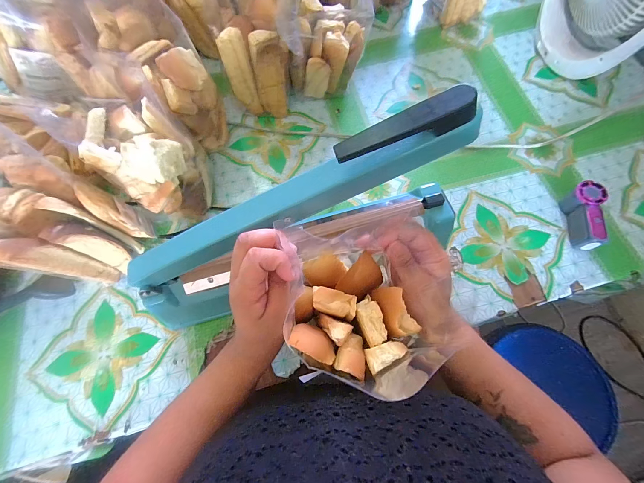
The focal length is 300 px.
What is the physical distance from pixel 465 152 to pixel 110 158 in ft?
1.659

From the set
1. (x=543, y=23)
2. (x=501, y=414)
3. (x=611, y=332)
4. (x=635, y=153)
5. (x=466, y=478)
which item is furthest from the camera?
(x=611, y=332)

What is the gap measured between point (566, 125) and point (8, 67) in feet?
2.909

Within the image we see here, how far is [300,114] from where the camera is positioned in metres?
0.549

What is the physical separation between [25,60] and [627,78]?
0.992 metres

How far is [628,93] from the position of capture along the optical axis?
0.517 metres

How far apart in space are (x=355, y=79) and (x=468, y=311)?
1.525 feet

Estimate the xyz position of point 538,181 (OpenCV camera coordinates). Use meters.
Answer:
(0.348, -0.097, 0.478)

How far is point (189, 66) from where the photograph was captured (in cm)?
38.8

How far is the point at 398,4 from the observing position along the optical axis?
2.090ft

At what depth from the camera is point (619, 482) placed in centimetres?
24.8

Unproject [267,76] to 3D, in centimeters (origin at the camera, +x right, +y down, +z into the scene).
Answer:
(-8.5, -25.6, 46.2)

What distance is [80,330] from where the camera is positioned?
0.413m

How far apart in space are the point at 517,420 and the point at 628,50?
1.800ft

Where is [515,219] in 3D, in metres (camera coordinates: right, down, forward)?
(0.295, -0.033, 0.452)

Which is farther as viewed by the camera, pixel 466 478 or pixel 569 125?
pixel 569 125

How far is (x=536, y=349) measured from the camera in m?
0.679

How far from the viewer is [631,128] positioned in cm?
50.5

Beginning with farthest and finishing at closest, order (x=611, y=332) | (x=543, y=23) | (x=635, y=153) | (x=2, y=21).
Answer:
(x=611, y=332)
(x=543, y=23)
(x=635, y=153)
(x=2, y=21)

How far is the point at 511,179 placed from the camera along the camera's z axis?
1.578 feet

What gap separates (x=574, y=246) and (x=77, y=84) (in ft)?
2.517

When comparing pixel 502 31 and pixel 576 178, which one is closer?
pixel 576 178

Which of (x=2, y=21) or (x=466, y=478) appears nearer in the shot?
(x=466, y=478)
